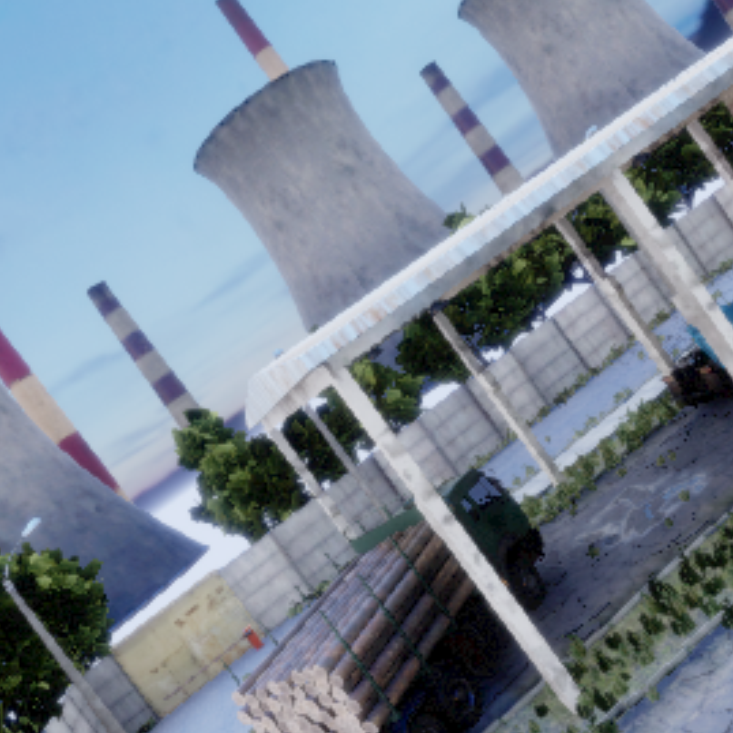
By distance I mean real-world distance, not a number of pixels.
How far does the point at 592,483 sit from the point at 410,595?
10.8 m

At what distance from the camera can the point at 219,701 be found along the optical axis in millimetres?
34976

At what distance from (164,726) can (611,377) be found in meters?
25.7

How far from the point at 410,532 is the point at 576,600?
418cm

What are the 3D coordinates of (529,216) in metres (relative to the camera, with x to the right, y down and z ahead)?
(3.17, -2.87, 16.80)

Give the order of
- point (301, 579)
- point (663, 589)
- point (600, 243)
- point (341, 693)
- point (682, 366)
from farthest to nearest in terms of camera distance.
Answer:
1. point (600, 243)
2. point (301, 579)
3. point (682, 366)
4. point (663, 589)
5. point (341, 693)

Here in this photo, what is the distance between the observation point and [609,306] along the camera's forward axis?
46262 mm

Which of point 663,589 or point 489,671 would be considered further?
point 489,671

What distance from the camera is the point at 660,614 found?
17323 millimetres

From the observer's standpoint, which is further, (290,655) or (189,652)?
(189,652)

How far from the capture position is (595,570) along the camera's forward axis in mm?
21559

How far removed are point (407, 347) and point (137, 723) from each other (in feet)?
72.3

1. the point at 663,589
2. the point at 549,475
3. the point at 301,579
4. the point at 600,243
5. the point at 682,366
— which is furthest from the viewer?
the point at 600,243

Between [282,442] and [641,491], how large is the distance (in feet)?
37.2

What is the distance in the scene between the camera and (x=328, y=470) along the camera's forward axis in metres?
44.1

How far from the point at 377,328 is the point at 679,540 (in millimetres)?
9264

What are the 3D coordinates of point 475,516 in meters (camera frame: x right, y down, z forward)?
(2.95, 4.05, 23.31)

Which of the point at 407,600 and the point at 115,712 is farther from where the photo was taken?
the point at 115,712

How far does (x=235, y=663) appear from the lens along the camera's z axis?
39445 millimetres

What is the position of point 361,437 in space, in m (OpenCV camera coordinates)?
(-0.23, 3.80, 46.09)

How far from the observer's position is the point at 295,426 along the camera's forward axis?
145 feet

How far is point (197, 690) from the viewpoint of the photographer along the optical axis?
39.5m

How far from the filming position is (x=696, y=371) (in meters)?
26.5
